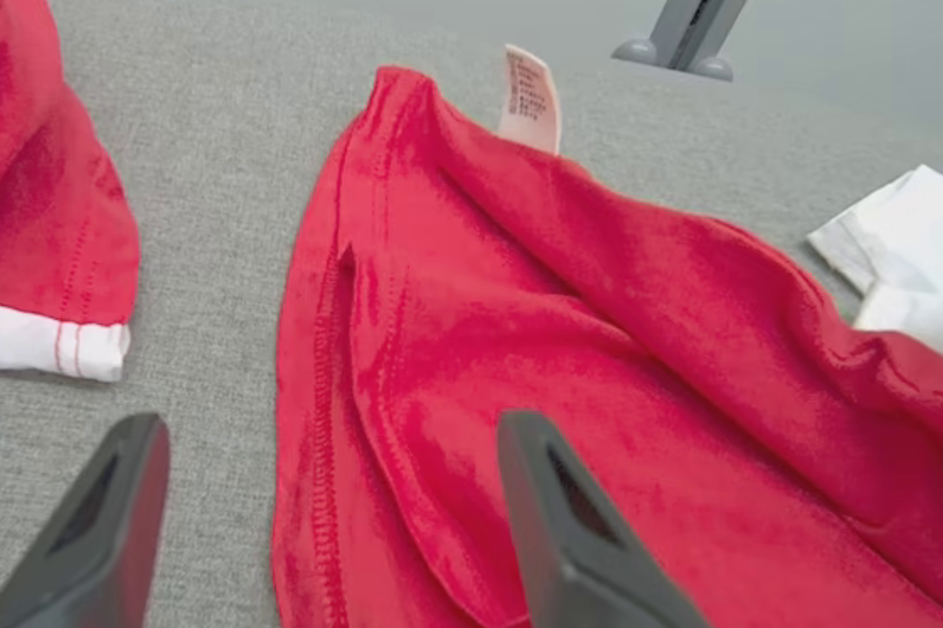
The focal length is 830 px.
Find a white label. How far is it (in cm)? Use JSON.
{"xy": [529, 127], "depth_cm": 27.9}
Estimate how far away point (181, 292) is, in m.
0.24
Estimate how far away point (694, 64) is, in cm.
73.9
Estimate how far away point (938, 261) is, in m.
0.30
